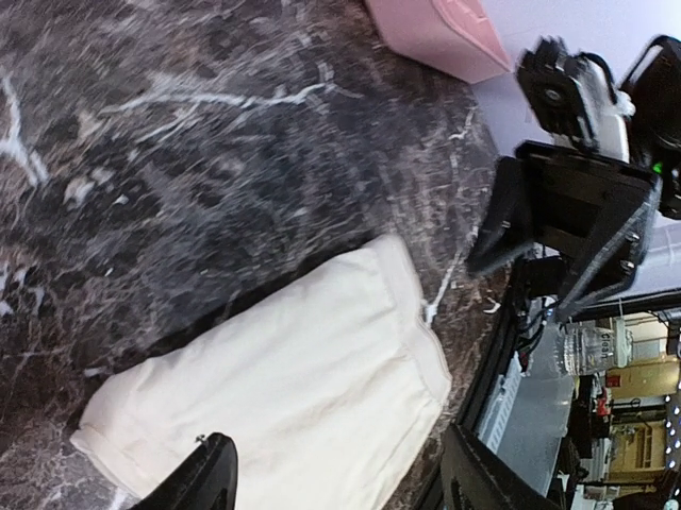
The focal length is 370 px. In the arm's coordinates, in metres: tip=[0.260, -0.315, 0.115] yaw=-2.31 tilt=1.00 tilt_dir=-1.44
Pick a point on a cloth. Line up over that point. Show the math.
Cloth: pixel (325, 381)
Going straight down, the gripper lands at: (340, 449)
Error right in the picture ≈ 0.081 m (as if seen from straight overhead; perspective puts the point's pixel left of the landing spot)
Error up in the picture ≈ 0.012 m
Picture right, in the arm's axes = (cos(yaw), sin(yaw)) = (cos(-2.31), sin(-2.31)) = (-0.674, -0.739)
Picture up, in the arm's axes = (-sin(yaw), cos(yaw)) = (0.739, -0.674)
Move = error right × picture right + error up × picture up = 0.081 × (-0.674, -0.739) + 0.012 × (0.739, -0.674) = (-0.046, -0.068) m
Goal = tip + move = (0.260, -0.315) + (-0.046, -0.068) = (0.214, -0.383) m
Length of the move = √((-0.046)² + (-0.068)²) = 0.082 m
Lined up before moving (within 0.02 m)? 0.082 ≥ 0.02, so no
